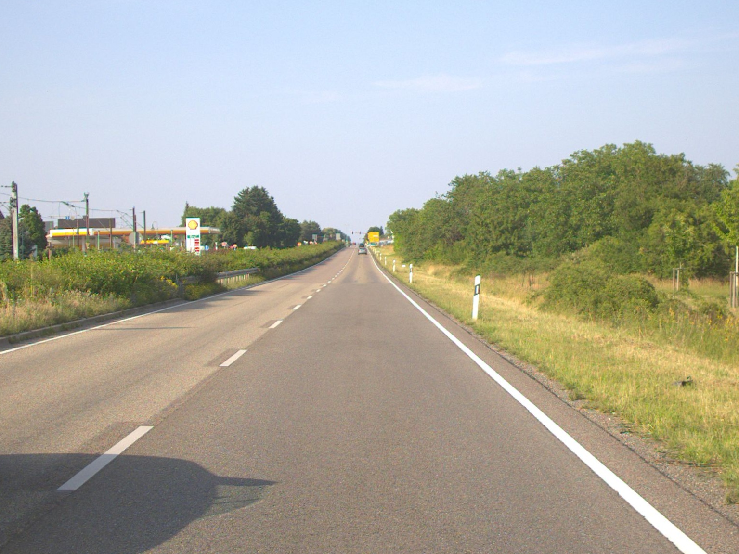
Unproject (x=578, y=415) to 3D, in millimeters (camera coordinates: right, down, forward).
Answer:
(2044, 1342, 16142)

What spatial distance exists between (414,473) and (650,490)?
5.54ft

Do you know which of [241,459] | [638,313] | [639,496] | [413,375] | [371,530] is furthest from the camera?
[638,313]

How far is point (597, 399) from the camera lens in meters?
18.2

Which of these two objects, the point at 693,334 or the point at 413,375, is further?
the point at 693,334

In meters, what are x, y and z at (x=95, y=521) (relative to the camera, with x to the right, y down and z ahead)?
(-1.58, 1.40, 9.55)

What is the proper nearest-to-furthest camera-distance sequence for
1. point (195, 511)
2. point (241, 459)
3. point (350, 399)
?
point (195, 511)
point (241, 459)
point (350, 399)

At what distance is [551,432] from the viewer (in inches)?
569

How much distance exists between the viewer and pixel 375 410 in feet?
53.8

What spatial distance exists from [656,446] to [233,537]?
5.69m

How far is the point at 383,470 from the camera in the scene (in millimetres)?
11869

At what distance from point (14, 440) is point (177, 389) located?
519 cm

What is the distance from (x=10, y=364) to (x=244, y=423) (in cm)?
862

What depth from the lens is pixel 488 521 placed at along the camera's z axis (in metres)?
9.67

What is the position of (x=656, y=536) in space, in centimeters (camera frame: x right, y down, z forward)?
(160, 144, 918)

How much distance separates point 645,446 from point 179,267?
42.0 m

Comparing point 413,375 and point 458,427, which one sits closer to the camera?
point 458,427

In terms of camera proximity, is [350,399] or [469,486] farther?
[350,399]

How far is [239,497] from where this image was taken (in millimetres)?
10552

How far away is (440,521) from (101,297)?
3000 centimetres

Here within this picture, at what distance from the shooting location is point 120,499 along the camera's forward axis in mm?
10455

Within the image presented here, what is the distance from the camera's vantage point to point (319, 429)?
14512mm

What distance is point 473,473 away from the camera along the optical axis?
11698 mm
